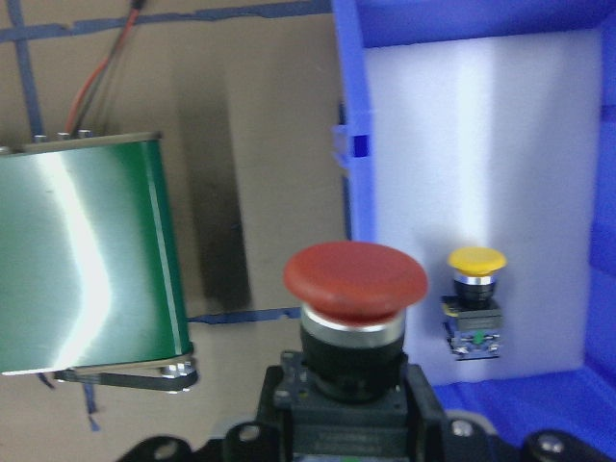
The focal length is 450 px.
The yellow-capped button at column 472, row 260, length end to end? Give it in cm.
3.9 cm

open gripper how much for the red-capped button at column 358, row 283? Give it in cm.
4.3 cm

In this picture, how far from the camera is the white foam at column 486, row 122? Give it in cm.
31.8 cm

